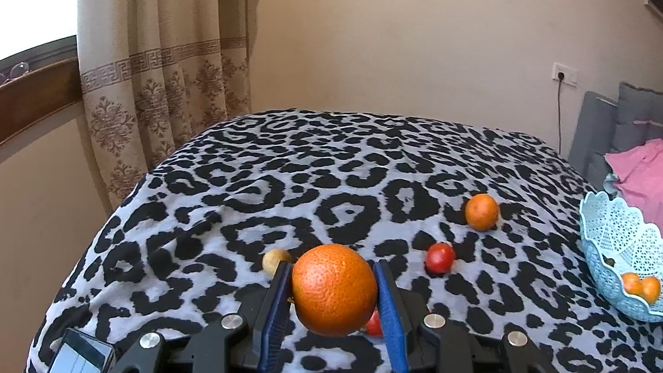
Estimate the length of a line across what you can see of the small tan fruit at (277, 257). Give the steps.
Physical size ≈ 2.5 cm
Edge pixels: (263, 270), (286, 250)
Size in pixels = √((286 − 263)² + (270 − 250)²) = 30 px
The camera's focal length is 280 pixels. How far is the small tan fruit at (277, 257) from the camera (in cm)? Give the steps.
Depth = focal length × physical size ÷ size in pixels = 280 × 2.5 ÷ 30 = 23.3 cm
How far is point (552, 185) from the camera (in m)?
0.364
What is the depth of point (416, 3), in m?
0.942
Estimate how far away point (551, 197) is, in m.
0.336
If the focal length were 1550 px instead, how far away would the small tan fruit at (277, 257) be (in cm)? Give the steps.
Depth = focal length × physical size ÷ size in pixels = 1550 × 2.5 ÷ 30 = 129.2 cm
